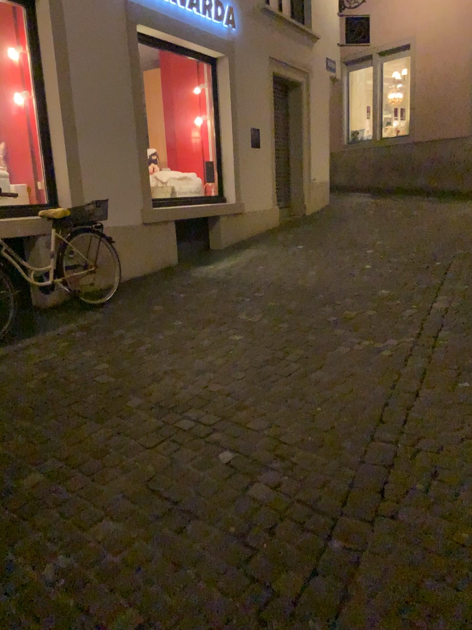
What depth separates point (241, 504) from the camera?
208 centimetres

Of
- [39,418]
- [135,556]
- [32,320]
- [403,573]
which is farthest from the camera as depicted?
[32,320]

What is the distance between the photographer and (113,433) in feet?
8.60

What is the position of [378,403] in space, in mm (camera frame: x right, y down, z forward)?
(769, 511, 2787)

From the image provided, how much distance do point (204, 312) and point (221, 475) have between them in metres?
2.24

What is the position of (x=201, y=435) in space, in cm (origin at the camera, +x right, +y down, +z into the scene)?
(-16, 63, 257)

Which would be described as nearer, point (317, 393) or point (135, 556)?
point (135, 556)

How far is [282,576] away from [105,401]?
1544 millimetres

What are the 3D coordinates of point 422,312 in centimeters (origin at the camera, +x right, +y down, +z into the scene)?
(149, 4, 412)

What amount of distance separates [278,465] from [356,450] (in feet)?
1.24

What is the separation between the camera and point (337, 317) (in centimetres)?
412

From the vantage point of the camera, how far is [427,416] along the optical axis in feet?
8.55

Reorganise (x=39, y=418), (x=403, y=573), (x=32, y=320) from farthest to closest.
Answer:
1. (x=32, y=320)
2. (x=39, y=418)
3. (x=403, y=573)

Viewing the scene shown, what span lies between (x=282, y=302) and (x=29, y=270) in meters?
2.13

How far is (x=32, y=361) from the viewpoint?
352 cm

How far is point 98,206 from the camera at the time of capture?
16.0 ft

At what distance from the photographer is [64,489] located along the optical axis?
2.21 meters

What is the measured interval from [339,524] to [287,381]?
47.5 inches

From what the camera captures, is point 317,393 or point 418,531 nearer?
point 418,531

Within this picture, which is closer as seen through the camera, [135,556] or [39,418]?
[135,556]

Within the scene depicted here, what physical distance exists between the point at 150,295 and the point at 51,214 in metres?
1.14

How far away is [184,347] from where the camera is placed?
3.66 m

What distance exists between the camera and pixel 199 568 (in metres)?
1.78
